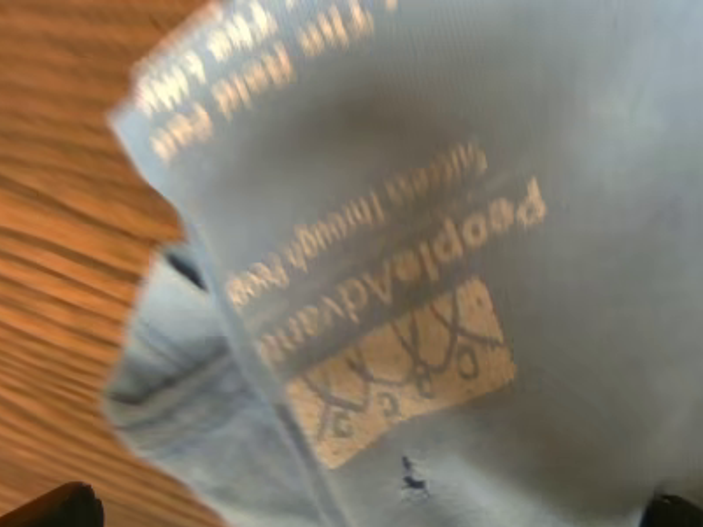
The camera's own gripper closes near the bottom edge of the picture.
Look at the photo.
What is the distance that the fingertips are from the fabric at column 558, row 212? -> roughly 5.7 cm
